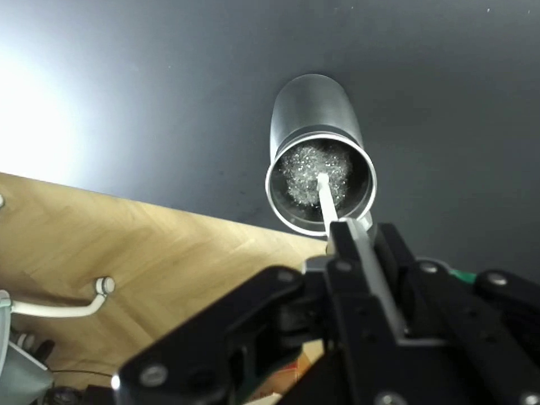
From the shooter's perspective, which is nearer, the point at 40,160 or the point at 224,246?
the point at 40,160

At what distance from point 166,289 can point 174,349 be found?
159.7 centimetres

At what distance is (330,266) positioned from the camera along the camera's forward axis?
5.02 inches

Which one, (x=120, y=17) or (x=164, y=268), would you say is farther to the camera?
(x=164, y=268)

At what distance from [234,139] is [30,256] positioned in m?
1.35

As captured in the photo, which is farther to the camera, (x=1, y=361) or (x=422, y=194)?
(x=1, y=361)

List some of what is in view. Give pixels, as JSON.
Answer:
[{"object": "open jar", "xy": [315, 104]}]

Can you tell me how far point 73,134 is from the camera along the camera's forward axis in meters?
0.55

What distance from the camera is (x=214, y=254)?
1524mm

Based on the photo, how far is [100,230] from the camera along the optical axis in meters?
1.50

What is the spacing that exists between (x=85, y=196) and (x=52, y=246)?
26.4 cm

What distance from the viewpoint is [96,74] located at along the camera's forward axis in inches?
20.34

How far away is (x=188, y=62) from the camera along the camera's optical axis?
50.3 cm

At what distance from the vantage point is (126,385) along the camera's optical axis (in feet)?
0.26

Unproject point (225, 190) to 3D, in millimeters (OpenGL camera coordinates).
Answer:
(-61, 16, -577)

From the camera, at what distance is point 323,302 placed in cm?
12.1

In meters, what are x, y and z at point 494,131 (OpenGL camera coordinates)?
(0.286, 0.091, -0.515)

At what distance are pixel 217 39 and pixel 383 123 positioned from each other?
227mm
